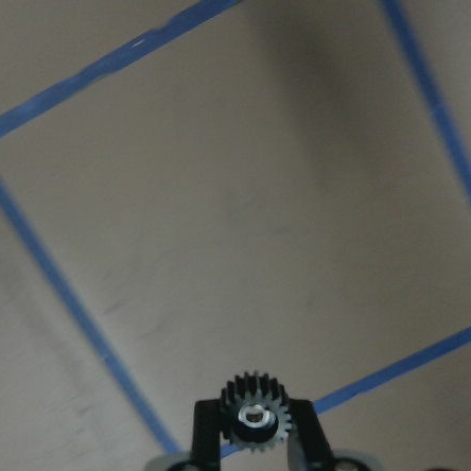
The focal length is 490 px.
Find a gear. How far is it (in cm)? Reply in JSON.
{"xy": [258, 419], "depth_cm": 14.2}
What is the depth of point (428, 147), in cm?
27.4
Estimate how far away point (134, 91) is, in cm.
26.3
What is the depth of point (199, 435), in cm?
13.0
